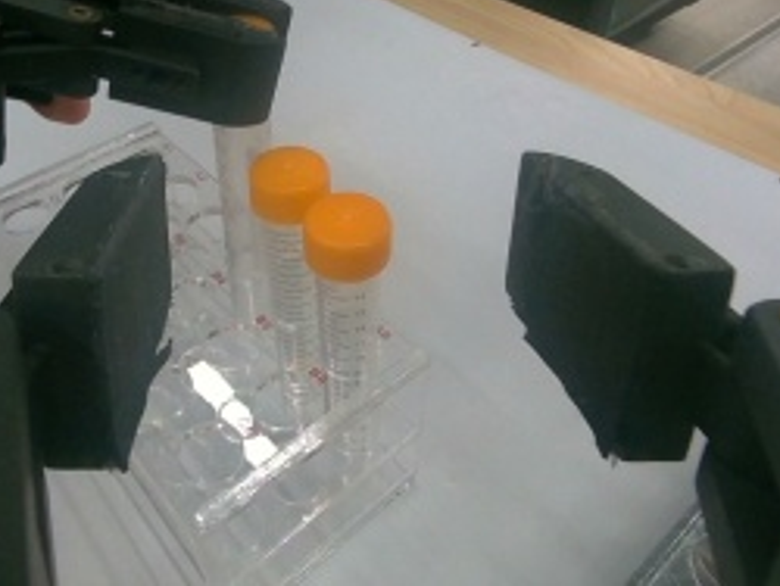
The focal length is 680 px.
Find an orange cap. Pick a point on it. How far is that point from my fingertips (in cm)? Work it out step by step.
Where the fingertips would meet: at (346, 251), depth ≈ 11.2 cm
Orange cap: at (344, 222), depth ≈ 15.8 cm
Ahead = object depth - fingertip depth = 15.8 - 11.2 = 4.6 cm
Right of the fingertips ≈ 0.3 cm
Down from the fingertips ≈ -0.4 cm
Distance = sqrt(ahead^2 + right^2 + down^2) = sqrt(4.6^2 + 0.3^2 + (-0.4)^2) = 4.6 cm
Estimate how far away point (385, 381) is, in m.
0.184
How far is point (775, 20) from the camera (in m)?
1.917
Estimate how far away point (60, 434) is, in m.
0.079
